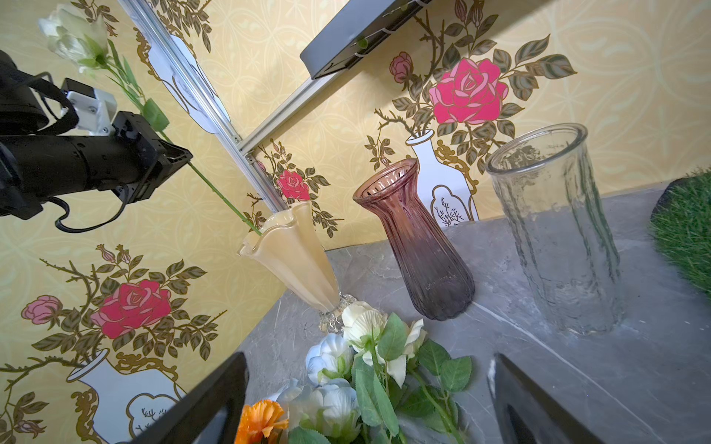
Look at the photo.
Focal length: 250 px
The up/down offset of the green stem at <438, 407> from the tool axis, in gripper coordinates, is 20 centimetres down.
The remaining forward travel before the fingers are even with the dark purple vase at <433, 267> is 22 centimetres.
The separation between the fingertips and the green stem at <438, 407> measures 24 centimetres.
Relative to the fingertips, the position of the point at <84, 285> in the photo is higher.
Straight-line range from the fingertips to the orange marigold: 22 centimetres.
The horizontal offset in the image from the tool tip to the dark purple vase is 9 centimetres right.
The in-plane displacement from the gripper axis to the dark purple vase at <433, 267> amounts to 9 centimetres right and 12 centimetres down.
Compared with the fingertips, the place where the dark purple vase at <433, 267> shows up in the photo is higher.
